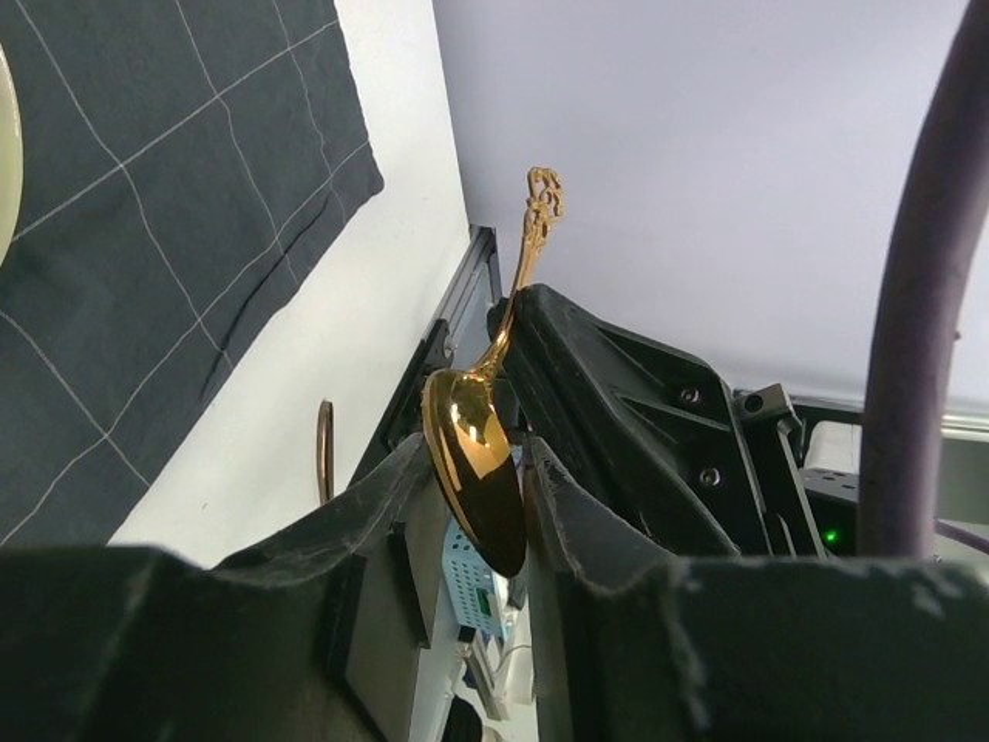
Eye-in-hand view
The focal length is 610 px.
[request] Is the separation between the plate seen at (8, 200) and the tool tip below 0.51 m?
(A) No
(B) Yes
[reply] B
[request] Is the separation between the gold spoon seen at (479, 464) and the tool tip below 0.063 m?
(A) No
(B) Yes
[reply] B
